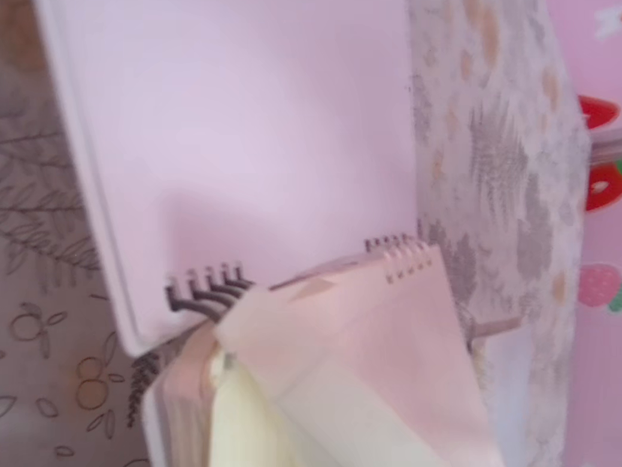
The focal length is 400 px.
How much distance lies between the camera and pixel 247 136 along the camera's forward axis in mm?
128

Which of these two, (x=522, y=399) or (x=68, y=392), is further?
(x=522, y=399)

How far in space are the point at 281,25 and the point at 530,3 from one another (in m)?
0.361

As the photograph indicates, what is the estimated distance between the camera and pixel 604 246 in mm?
721

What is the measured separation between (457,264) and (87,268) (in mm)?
253

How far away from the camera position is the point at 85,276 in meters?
0.089

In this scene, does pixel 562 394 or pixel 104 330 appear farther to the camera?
pixel 562 394

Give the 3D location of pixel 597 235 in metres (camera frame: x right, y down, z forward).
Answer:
(0.401, 0.013, 0.725)

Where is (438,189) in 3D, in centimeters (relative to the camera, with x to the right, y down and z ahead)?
(7.0, -2.1, 27.2)

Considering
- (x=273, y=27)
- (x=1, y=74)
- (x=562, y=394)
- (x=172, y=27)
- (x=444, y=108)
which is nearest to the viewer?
(x=1, y=74)

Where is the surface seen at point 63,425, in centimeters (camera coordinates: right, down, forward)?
(-6.0, 4.4, 8.2)

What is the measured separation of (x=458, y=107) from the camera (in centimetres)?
29.6

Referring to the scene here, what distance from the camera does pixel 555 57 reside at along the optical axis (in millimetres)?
515

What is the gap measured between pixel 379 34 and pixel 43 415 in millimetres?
200

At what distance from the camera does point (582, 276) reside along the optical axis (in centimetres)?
71.6

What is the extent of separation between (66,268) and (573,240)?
66.2cm

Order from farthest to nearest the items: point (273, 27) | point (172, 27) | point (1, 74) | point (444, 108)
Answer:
point (444, 108) > point (273, 27) > point (172, 27) > point (1, 74)

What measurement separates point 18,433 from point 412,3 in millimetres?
250

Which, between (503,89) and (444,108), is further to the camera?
(503,89)

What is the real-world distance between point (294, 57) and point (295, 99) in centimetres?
1.3

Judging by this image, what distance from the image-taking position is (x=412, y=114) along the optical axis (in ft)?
0.797

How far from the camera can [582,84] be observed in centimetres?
61.8

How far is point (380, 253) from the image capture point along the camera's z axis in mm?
195
